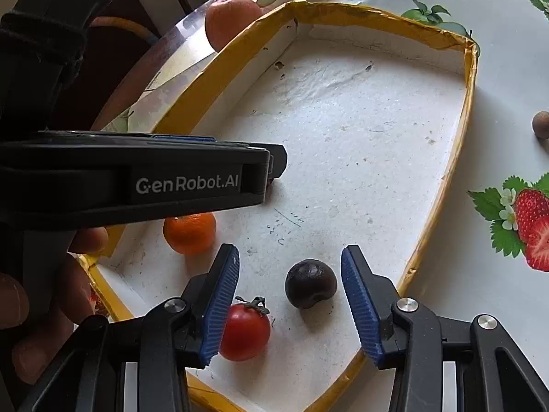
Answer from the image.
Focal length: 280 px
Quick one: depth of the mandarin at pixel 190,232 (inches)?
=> 6.4 in
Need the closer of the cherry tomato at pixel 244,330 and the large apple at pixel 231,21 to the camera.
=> The cherry tomato
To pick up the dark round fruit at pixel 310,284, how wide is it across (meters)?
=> 0.027 m
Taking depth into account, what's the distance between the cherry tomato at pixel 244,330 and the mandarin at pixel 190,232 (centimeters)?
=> 6.8 cm
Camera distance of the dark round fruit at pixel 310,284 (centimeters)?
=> 13.5 cm
